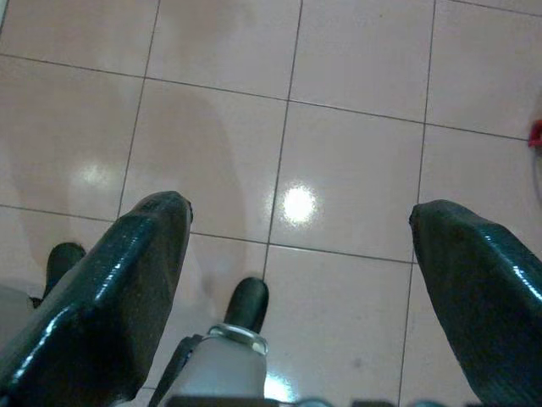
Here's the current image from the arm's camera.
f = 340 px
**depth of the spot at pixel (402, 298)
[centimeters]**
68 cm

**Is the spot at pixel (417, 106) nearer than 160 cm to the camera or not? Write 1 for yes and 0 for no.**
1

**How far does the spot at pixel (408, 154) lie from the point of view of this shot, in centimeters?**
73 cm

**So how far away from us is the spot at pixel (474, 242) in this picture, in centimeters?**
7 cm

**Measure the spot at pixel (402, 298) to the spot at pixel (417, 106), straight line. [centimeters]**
41 cm

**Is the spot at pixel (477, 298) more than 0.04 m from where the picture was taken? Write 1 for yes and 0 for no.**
1

